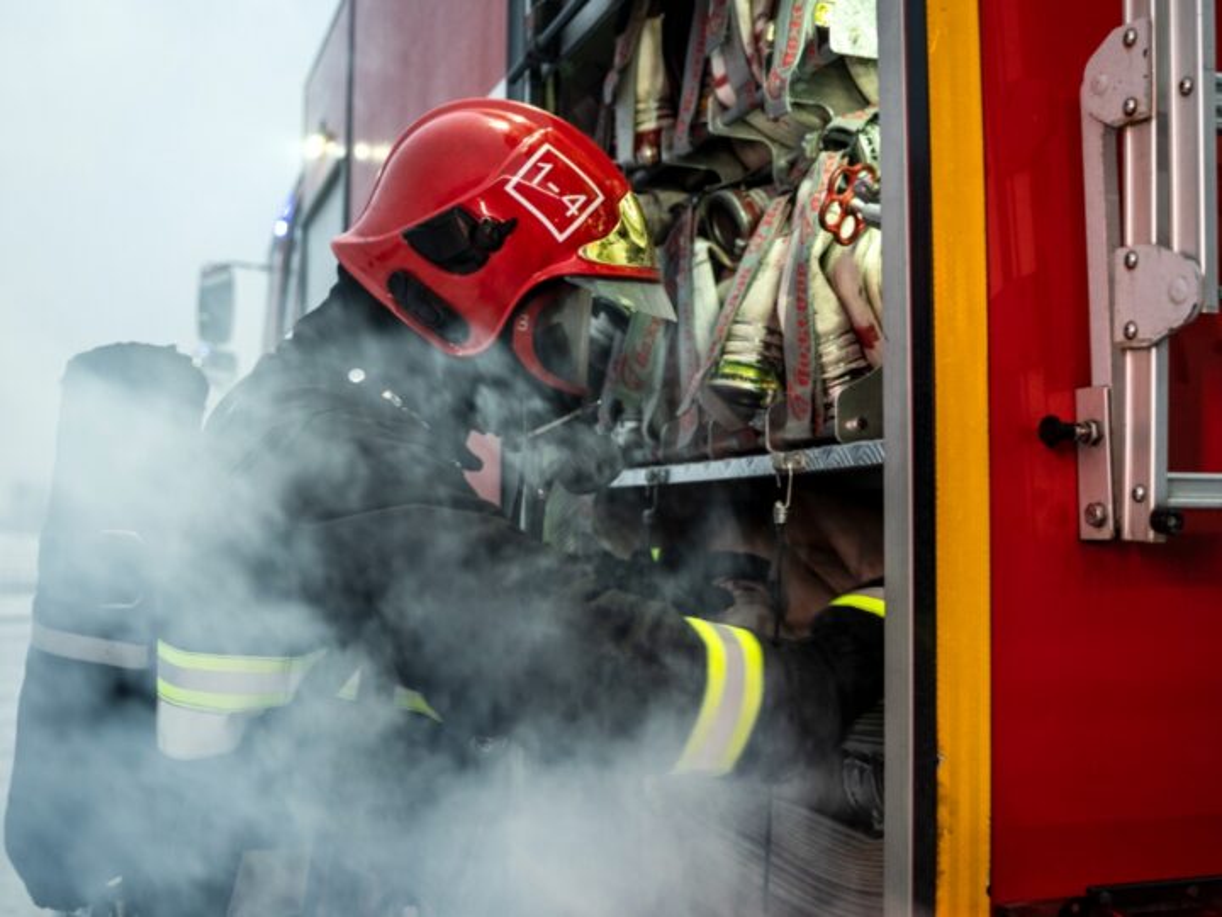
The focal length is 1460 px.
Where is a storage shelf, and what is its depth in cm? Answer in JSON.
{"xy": [761, 464], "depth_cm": 173.0}
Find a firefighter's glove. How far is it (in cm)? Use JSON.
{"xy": [818, 702], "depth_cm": 134.9}
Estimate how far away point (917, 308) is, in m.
1.183
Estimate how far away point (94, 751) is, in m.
1.582
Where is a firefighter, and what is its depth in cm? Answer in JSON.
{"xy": [430, 554], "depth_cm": 132.2}
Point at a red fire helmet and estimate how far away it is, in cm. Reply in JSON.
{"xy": [498, 225], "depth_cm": 162.1}
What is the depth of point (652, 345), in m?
2.031
